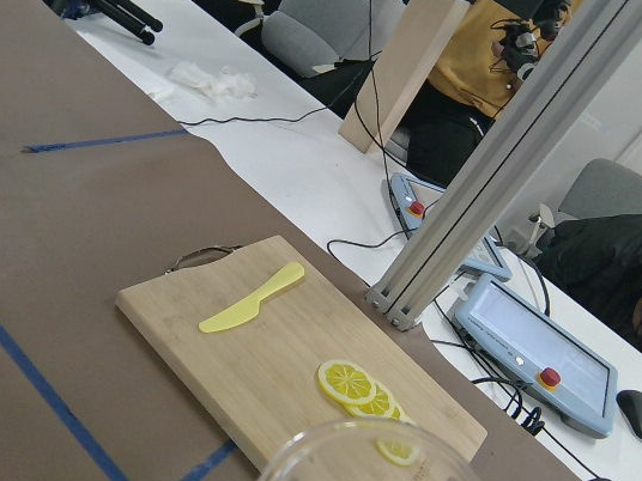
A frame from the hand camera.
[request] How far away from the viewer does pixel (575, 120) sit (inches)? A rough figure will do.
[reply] about 20 in
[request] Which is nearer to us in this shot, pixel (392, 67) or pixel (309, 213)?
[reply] pixel (309, 213)
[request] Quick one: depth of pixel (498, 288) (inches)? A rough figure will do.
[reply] about 42 in
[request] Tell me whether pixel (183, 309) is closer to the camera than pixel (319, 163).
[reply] yes
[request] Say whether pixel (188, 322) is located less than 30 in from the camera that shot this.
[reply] yes
